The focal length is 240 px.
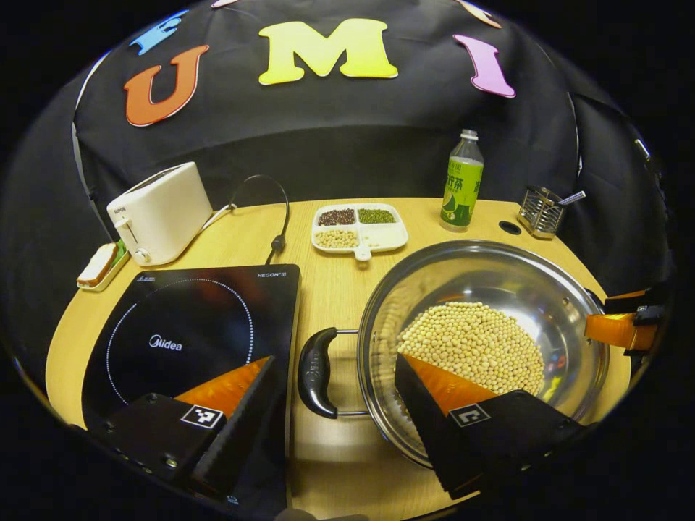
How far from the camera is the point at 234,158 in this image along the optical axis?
47.1 centimetres

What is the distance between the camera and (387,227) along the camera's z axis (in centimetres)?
37.1

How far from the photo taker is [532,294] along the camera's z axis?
8.00 inches

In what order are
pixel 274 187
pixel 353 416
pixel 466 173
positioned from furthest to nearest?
pixel 274 187, pixel 466 173, pixel 353 416

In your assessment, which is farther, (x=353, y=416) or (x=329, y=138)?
(x=329, y=138)

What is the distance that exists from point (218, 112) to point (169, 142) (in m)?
0.17

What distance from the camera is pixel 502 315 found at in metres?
0.21

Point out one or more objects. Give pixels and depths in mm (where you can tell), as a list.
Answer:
- toaster [160,212]: 285 mm
- black glass induction cooktop [190,340]
- tray [359,228]: 372 mm
- pot [483,347]: 182 mm

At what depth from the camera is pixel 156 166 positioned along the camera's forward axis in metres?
0.42

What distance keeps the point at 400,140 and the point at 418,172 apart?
4.29 inches

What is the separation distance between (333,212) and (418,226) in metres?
0.16

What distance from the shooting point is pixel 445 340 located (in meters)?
0.20

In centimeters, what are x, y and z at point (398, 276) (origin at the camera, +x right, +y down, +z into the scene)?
(4.4, 1.6, 19.5)

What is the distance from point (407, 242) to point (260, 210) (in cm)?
33.3

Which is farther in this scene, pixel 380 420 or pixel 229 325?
pixel 229 325

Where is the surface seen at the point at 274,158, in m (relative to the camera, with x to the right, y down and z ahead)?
(-0.174, -0.279, 0.488)

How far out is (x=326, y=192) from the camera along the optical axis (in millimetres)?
562

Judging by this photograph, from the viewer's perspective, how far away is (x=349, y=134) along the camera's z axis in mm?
468
